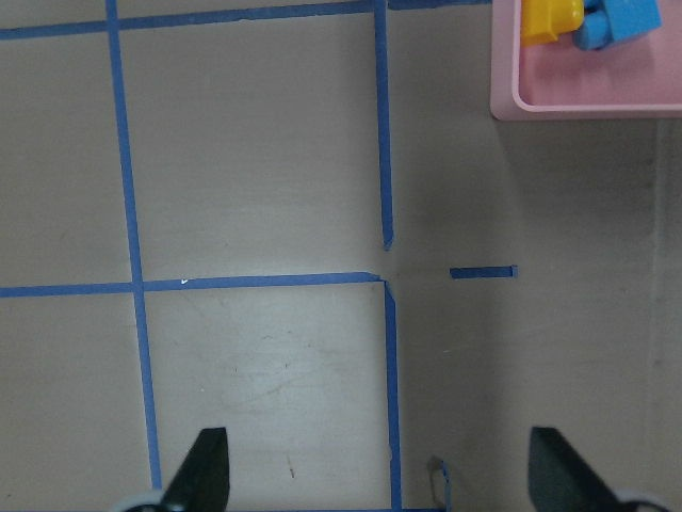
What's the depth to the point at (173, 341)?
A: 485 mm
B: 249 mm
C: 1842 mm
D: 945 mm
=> A
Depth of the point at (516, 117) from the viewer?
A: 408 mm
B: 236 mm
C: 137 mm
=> A
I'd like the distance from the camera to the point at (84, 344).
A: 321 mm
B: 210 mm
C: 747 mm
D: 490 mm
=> D
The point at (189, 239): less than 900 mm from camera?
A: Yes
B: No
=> A
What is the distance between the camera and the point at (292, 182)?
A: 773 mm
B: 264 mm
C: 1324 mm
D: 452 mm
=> D
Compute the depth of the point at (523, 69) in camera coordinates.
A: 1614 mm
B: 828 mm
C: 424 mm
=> C
